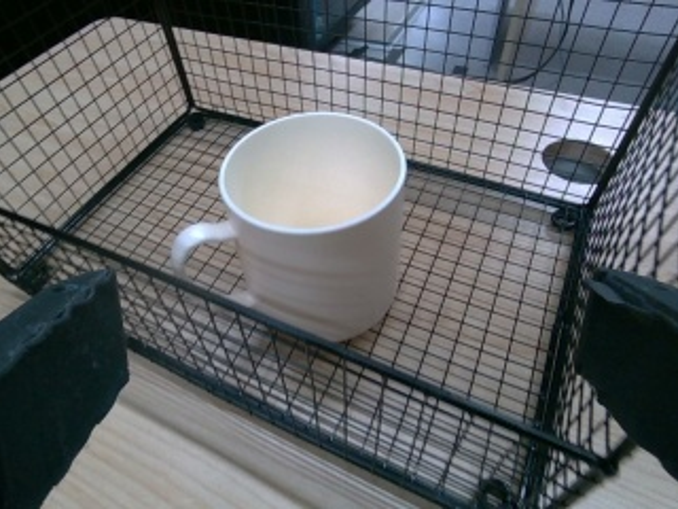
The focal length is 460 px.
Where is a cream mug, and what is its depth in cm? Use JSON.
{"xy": [312, 170], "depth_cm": 25.0}
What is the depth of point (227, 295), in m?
0.277
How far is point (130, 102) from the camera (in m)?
0.437
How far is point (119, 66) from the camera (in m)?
0.488
